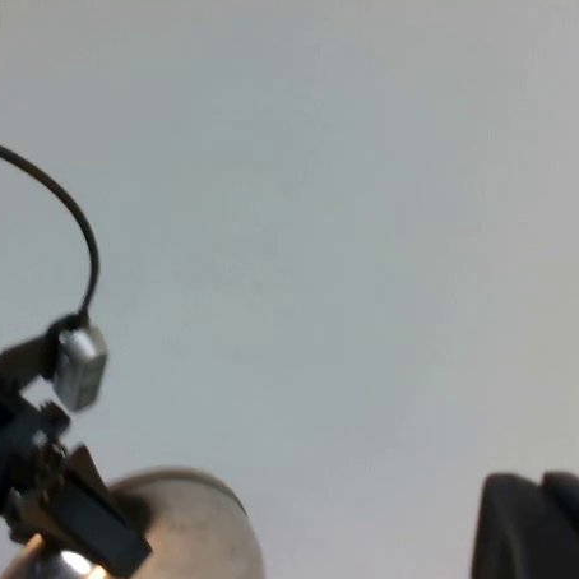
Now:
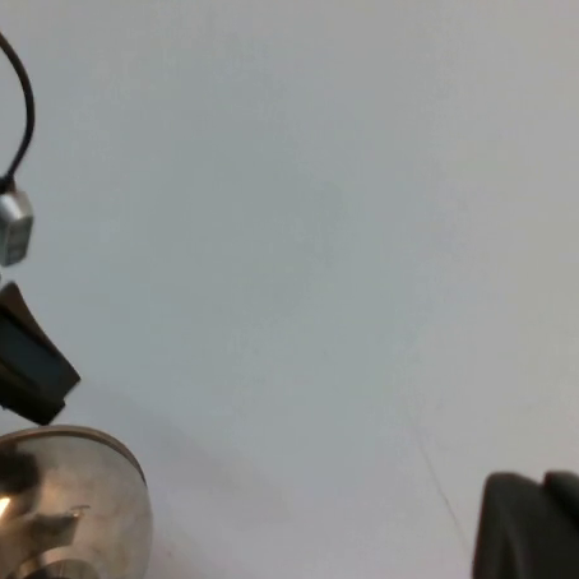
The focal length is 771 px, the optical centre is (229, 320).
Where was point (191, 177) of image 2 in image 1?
[250, 391]
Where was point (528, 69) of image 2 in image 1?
[578, 320]
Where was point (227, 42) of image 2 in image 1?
[288, 273]
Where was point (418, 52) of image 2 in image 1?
[470, 296]
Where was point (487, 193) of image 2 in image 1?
[542, 434]
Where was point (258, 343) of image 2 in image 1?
[310, 562]
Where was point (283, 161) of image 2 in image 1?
[339, 384]
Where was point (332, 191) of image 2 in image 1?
[386, 418]
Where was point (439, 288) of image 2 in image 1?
hidden
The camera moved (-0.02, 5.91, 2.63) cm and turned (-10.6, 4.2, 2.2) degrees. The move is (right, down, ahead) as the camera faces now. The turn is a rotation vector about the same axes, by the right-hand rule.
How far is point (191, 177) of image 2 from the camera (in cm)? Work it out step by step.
Match in image 1: (250, 391)
Lens distortion: small
With the camera's turn undone = (250, 391) rotated by (10.6, -4.2, -2.2) degrees = (193, 248)
Parallax in y = 248 - 177 = 71 px
Pixels from centre = 248 - 320 = -72 px
Depth = (focal length * move down - pixels from centre * move ahead) / parallax = (771 * 5.91 - (-72) * 2.63) / 71 = (4556.61 - (-189.36)) / 71 = 4745.97 / 71 = 66.8 cm
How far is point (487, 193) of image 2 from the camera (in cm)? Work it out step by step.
Match in image 1: (542, 434)
Lens distortion: small
With the camera's turn undone = (542, 434) rotated by (10.6, -4.2, -2.2) degrees = (477, 279)
Parallax in y = 279 - 193 = 86 px
Pixels from centre = 279 - 320 = -41 px
Depth = (focal length * move down - pixels from centre * move ahead) / parallax = (771 * 5.91 - (-41) * 2.63) / 86 = (4556.61 - (-107.83)) / 86 = 4664.44 / 86 = 54.2 cm
